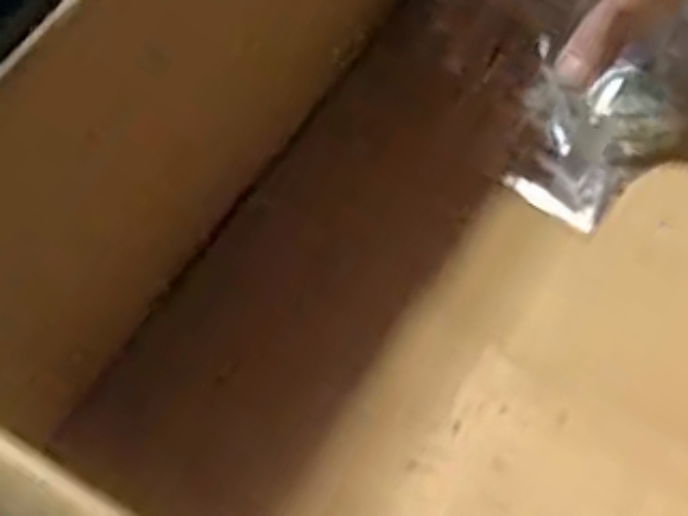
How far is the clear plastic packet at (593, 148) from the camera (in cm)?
62.3
